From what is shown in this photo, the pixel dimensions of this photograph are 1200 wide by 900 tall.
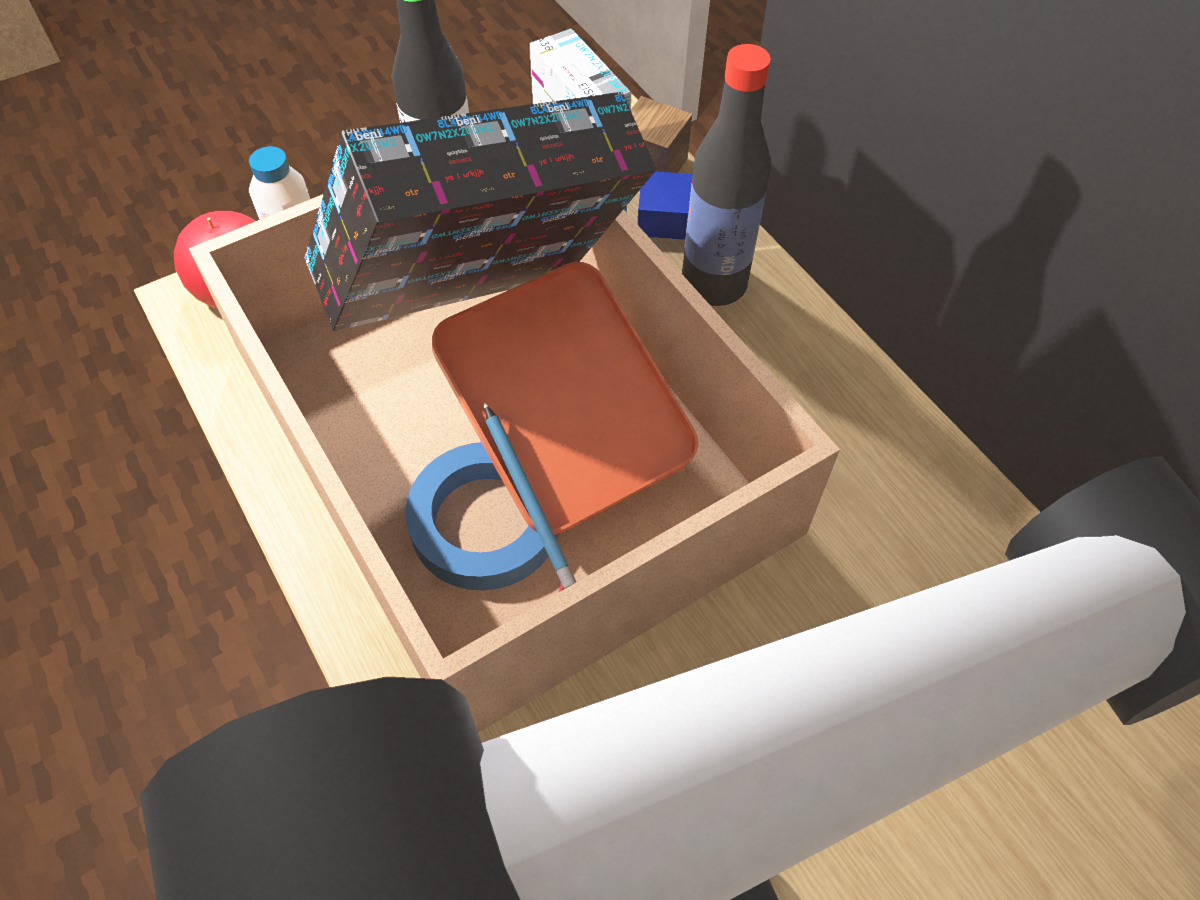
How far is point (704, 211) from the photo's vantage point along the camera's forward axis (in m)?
0.797

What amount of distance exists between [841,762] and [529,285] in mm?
475

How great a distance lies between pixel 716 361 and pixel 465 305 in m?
0.256

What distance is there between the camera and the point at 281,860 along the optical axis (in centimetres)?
26.9

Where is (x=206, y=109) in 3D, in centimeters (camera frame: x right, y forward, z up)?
(-94.2, 239.2, 81.5)

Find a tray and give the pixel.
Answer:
[566, 393]

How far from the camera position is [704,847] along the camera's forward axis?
13.15 inches

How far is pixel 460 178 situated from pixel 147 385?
1581mm

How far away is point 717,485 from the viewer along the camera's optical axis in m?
0.780

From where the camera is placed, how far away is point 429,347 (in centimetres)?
85.1

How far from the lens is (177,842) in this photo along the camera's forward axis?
0.283 metres

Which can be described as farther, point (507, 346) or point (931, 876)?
point (507, 346)

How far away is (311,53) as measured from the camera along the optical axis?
2.508 meters

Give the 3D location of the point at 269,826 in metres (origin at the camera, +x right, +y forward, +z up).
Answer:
(-0.091, 0.274, -0.103)

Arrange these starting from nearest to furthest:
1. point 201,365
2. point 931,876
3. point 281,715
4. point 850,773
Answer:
point 281,715, point 850,773, point 931,876, point 201,365

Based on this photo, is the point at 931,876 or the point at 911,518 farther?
the point at 911,518

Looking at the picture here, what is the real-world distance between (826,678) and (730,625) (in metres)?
0.331

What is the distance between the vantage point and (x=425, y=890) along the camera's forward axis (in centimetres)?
27.2
